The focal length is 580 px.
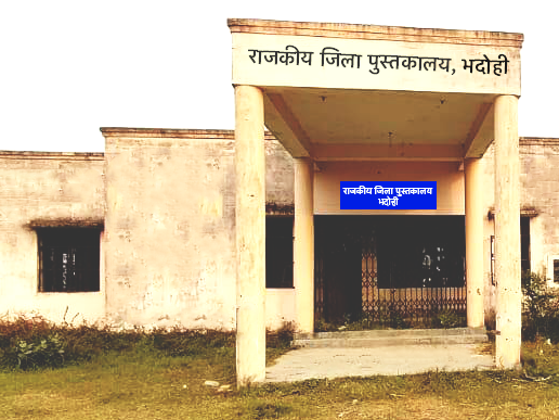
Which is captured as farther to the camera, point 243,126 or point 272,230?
point 272,230

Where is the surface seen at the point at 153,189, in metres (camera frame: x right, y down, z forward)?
(-2.18, -0.37, 11.02)

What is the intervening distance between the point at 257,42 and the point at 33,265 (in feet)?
21.8

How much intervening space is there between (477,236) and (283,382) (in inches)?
190

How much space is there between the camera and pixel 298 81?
6975 millimetres

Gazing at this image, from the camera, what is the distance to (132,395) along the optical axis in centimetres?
693

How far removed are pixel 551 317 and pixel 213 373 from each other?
5497 millimetres

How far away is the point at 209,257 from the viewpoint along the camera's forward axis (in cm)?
1087

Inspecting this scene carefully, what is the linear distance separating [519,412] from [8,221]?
950 cm

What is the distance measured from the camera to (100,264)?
11.4m

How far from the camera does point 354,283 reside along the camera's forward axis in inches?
429

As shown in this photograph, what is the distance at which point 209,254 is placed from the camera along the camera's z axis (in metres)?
10.9

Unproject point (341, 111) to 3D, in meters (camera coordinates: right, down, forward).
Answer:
(0.90, -1.41, 8.29)

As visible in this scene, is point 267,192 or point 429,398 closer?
point 429,398

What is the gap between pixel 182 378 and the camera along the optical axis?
25.1ft

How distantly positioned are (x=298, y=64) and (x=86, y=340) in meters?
5.87

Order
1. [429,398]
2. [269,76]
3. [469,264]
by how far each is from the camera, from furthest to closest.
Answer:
[469,264]
[269,76]
[429,398]

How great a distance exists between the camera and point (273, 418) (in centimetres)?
559

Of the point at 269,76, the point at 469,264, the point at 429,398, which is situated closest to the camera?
the point at 429,398

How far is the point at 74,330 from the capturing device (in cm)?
1084

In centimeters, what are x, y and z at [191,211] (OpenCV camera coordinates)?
(-152, 2, 1094)

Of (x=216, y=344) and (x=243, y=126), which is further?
(x=216, y=344)

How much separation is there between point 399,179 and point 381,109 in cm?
286
